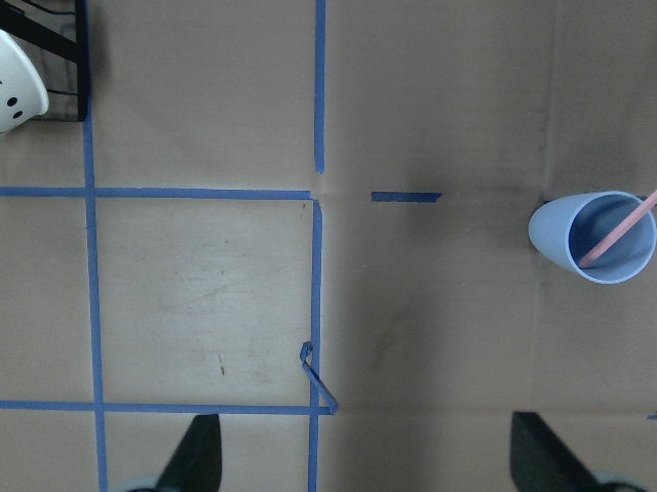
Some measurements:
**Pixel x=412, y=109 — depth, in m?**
0.486 m

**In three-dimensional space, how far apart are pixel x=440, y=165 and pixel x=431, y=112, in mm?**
55 mm

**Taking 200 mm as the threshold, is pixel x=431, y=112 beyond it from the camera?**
yes

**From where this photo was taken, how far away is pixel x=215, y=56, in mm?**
480 mm

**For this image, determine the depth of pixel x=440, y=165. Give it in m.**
0.493 m

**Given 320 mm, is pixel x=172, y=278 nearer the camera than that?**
no

